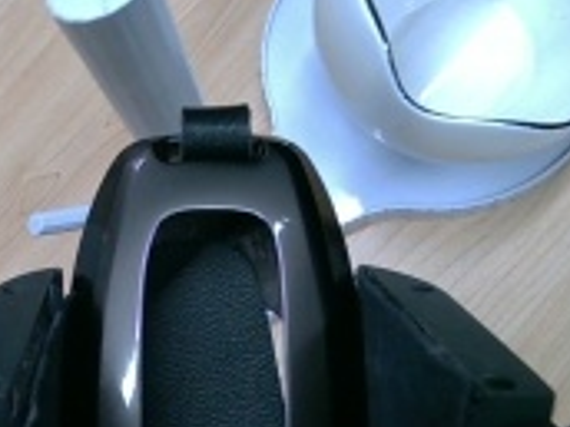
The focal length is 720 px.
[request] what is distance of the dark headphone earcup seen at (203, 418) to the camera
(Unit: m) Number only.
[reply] 0.092
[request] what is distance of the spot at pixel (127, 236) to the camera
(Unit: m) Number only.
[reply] 0.097
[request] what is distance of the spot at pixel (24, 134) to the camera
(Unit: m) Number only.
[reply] 0.398
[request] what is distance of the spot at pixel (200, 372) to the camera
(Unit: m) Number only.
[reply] 0.094
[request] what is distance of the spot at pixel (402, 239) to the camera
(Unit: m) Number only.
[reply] 0.375
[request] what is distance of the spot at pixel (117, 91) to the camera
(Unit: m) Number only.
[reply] 0.147
